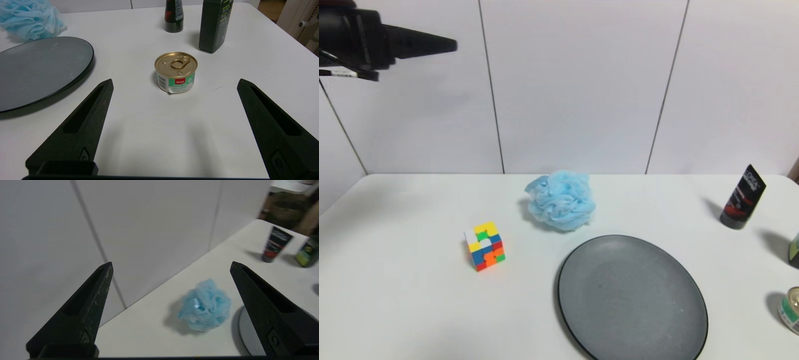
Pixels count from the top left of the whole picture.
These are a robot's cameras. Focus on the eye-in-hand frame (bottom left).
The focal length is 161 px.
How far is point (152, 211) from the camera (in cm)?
37.5
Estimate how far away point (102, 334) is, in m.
0.476
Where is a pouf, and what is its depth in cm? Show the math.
Position in the image: (204, 305)
Edge pixels: (187, 324), (222, 290)
Size in the image = √((222 - 187)² + (324 - 290)²) = 49 px
Real size ≈ 12.7 cm
Depth = focal length · real size / size in the image = 161 · 12.7 / 49 = 41.7 cm
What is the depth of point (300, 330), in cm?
6.5
